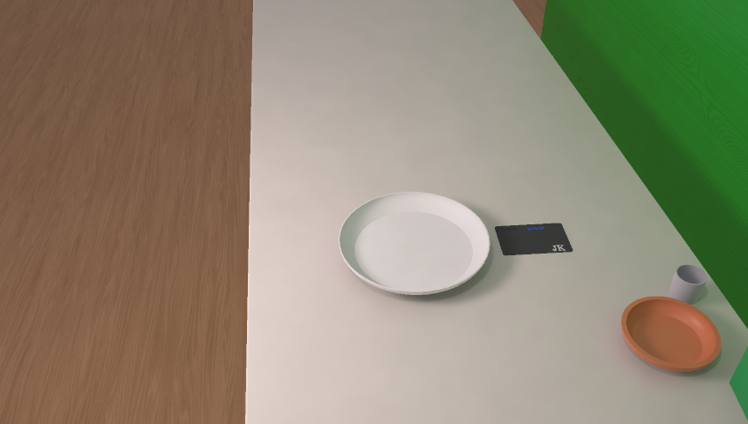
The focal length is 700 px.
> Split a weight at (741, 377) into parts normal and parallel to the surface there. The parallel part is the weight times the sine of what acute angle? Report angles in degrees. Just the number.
90
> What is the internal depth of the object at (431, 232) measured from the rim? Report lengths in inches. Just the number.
0.7
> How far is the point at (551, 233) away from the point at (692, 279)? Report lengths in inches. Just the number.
6.6
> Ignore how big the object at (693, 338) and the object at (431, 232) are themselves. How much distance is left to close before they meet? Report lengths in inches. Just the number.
6.2
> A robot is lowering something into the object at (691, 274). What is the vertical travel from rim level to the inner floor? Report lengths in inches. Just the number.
1.2
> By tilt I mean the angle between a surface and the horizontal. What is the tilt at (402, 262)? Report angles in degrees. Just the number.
0
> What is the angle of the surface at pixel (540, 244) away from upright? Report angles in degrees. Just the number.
90
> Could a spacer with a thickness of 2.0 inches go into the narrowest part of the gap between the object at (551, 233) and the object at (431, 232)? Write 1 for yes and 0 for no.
0
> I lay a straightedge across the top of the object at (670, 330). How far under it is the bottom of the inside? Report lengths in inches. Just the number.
0.6
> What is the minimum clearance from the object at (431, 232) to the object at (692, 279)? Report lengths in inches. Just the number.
8.0
